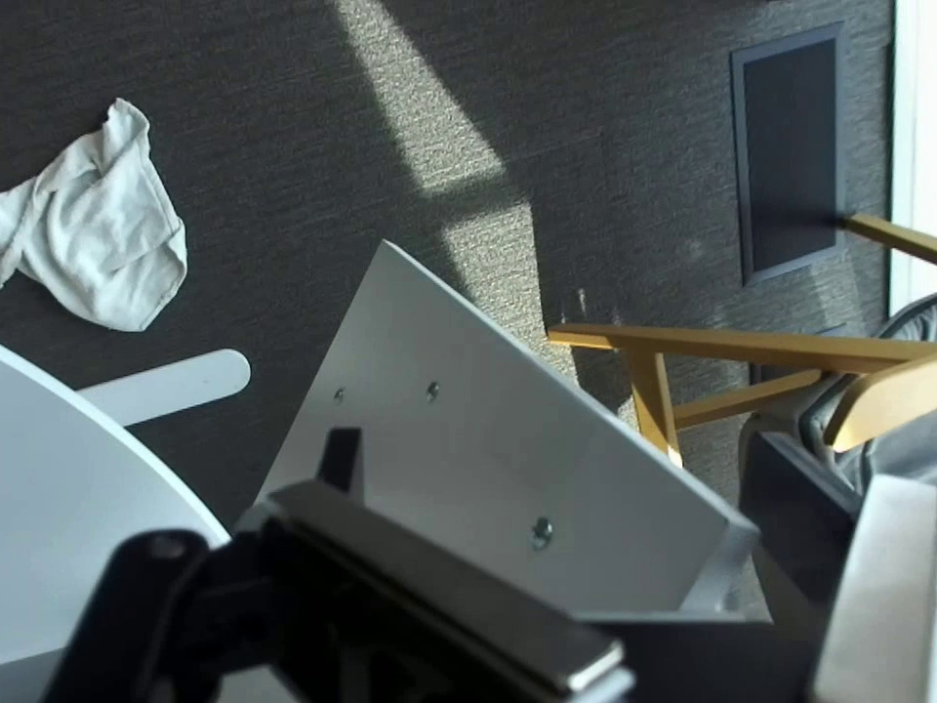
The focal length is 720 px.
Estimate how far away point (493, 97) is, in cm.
135.3
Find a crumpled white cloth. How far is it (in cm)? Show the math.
Location: (96, 235)
Edges: (42, 170), (144, 329)
Apparent size = √((144 − 42)² + (329 − 170)²) = 189 px
True size ≈ 29.1 cm
Distance from the camera = focal length × true size ÷ apparent size = 720 × 29.1 ÷ 189 = 110.9 cm
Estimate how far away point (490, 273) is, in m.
1.470
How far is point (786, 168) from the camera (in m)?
1.557
